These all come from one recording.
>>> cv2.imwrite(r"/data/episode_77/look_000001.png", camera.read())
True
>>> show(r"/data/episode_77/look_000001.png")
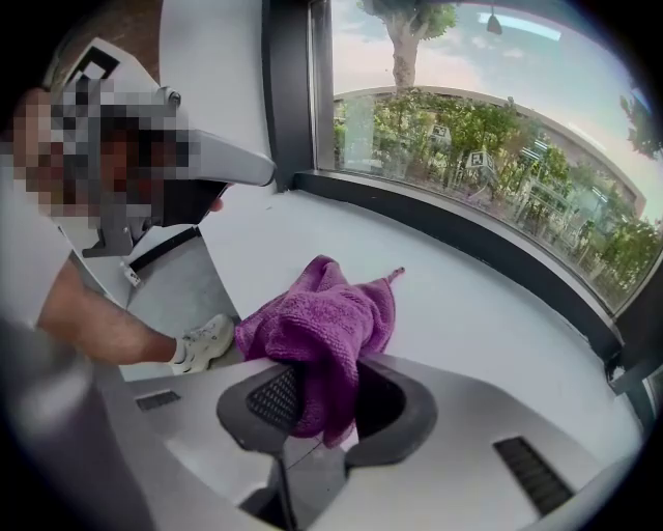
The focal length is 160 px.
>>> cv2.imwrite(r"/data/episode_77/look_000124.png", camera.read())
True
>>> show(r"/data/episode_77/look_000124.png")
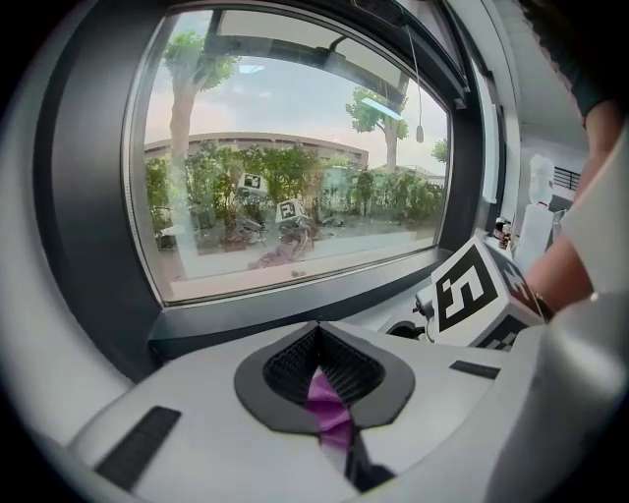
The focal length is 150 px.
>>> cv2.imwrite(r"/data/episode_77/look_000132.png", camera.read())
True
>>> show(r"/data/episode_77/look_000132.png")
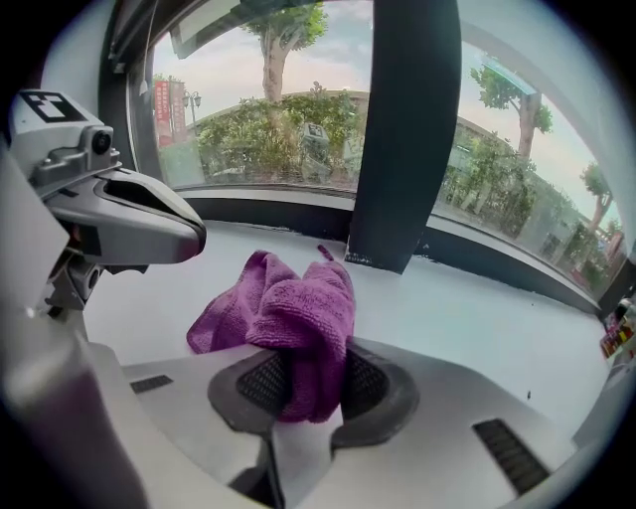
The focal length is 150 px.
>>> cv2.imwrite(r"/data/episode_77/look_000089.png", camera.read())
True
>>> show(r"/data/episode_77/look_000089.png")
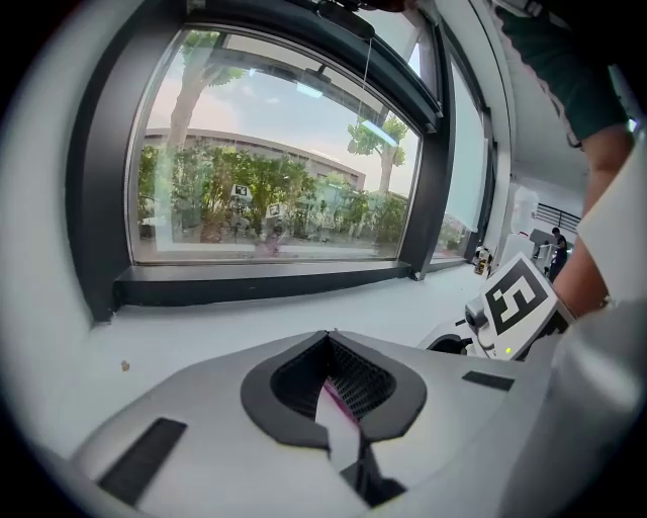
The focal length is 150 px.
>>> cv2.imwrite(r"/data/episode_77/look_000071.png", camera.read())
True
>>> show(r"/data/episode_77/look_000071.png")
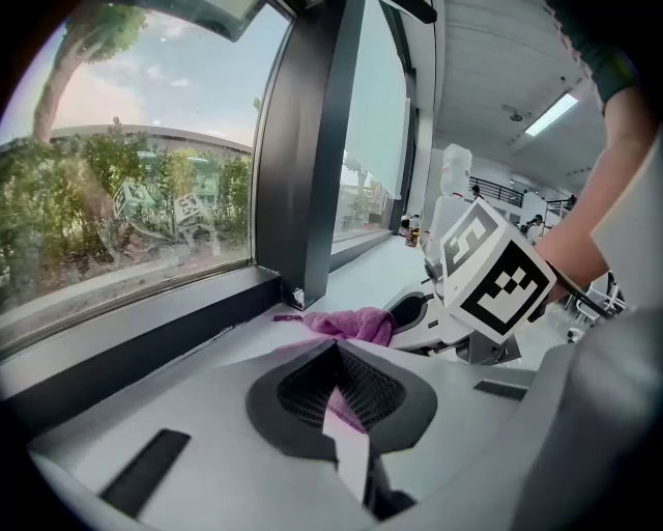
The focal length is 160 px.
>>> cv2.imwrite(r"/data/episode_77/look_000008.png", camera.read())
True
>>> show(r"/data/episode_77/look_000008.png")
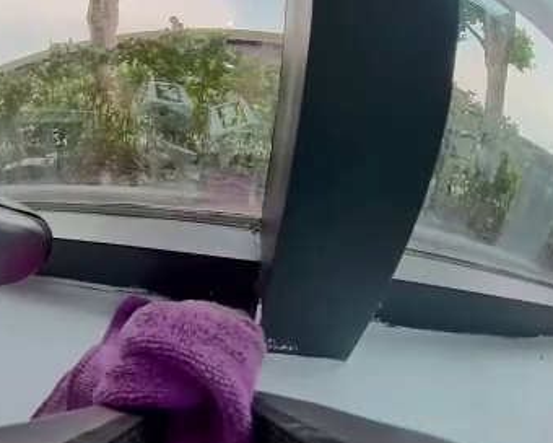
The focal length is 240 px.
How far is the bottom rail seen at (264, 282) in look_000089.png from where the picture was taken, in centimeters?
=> 29.3 cm.
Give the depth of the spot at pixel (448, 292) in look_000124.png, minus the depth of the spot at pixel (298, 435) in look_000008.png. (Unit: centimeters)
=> 3.7 cm.
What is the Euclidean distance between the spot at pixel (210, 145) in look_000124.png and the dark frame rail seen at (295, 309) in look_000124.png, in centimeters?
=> 28.9 cm.
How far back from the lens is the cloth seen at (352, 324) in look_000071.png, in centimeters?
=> 17.7 cm.
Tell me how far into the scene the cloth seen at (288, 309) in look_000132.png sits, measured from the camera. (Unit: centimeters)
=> 7.8 cm.
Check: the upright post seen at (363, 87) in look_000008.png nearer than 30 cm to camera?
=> Yep.
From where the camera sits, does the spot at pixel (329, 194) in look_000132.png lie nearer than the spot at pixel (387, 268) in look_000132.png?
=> Nope.
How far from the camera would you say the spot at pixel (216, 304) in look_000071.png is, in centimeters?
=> 15.3 cm.
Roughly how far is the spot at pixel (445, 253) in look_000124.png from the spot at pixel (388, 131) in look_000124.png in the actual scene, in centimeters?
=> 47.3 cm.
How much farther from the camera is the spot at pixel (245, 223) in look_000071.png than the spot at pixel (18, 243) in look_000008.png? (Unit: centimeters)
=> 19.9 cm.
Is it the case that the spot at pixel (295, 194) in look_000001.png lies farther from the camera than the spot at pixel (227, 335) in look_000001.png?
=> Nope.
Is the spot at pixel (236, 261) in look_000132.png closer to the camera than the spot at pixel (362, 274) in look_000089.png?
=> Yep.
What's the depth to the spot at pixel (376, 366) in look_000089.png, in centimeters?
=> 6.0 cm.
